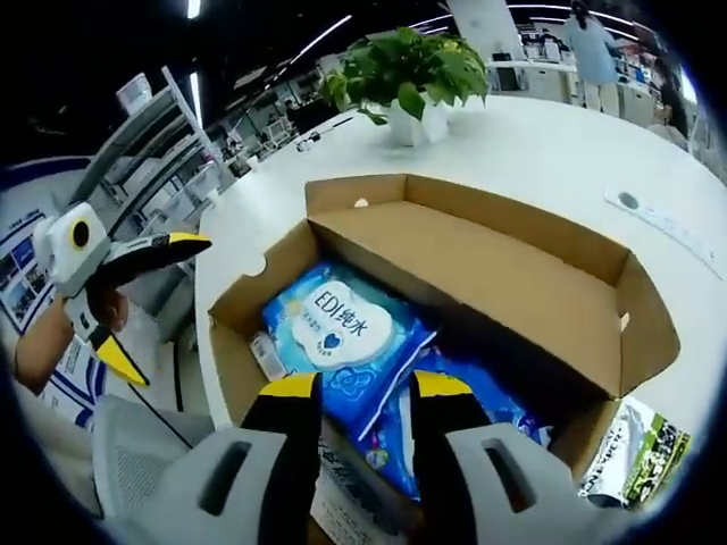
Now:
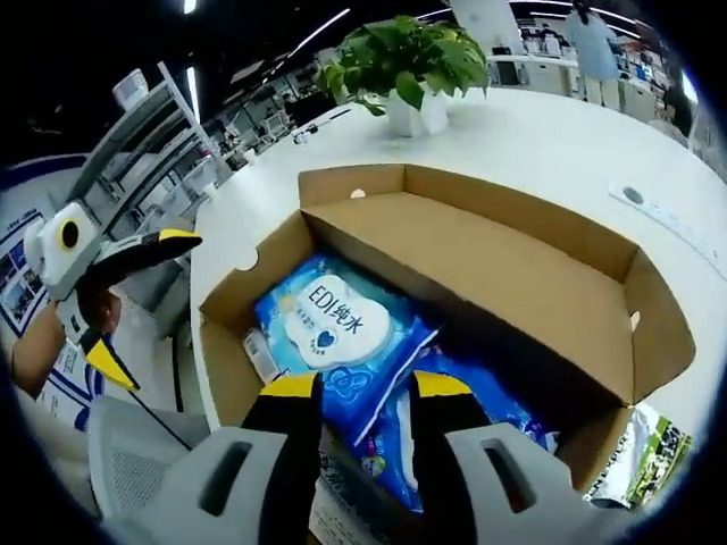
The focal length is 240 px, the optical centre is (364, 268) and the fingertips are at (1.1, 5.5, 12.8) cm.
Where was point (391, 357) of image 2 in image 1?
[392, 357]
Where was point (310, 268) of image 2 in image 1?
[316, 274]
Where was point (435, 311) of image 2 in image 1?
[434, 314]
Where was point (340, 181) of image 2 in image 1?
[344, 190]
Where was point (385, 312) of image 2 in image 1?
[388, 316]
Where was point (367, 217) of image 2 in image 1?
[370, 225]
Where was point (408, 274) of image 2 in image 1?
[409, 279]
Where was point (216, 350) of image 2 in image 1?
[225, 351]
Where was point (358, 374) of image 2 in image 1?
[362, 373]
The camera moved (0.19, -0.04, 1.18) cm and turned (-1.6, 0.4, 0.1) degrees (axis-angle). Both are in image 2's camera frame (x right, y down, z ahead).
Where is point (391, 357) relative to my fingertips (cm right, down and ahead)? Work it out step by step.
In image 1: (392, 357)
Lens distortion: small
With the camera's turn undone = (392, 357) rotated by (1.6, -0.4, -0.1) degrees = (390, 349)
Shift in y = 349 - 357 = -8 px, too small to triangulate
Depth by eye ≈ 14.6 cm
Right of the camera ≈ 1.7 cm
Down from the camera ≈ 5.7 cm
Offset = (right, down, depth) - fingertips = (1.7, 5.7, 14.6) - (1.1, 5.5, 12.8) = (0.6, 0.2, 1.8) cm
Between the fingers? no
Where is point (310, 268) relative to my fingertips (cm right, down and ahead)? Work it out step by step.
In image 1: (316, 274)
Lens distortion: small
With the camera's turn undone = (316, 274) rotated by (1.6, -0.4, -0.1) degrees = (314, 267)
Shift in x = 314 - 310 = 4 px, too small to triangulate
Depth by eye ≈ 25.4 cm
Right of the camera = (x - centre x) · depth / focal length = (310 - 364) · 25.4 / 240 = -5.7 cm
Down from the camera = (y - centre y) · depth / focal length = (268 - 268) · 25.4 / 240 = 0.0 cm
Offset = (right, down, depth) - fingertips = (-5.7, 0.0, 25.4) - (1.1, 5.5, 12.8) = (-6.8, -5.5, 12.6) cm
Between the fingers? no
